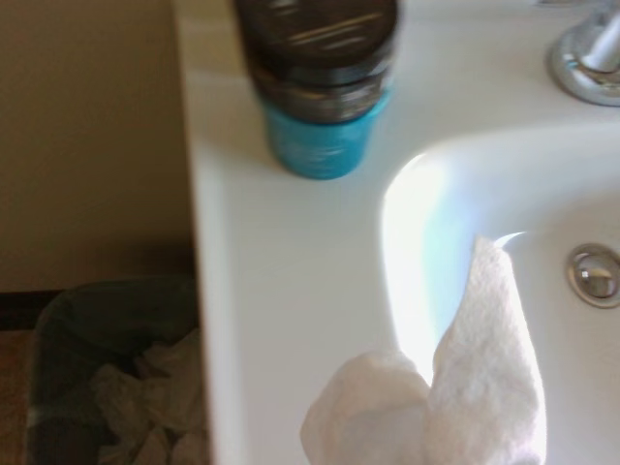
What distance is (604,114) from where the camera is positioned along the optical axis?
15.56 inches

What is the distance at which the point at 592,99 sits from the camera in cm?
39.3

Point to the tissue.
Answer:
[454, 387]

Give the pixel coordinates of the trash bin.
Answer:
(91, 320)

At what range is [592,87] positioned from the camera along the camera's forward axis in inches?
15.53
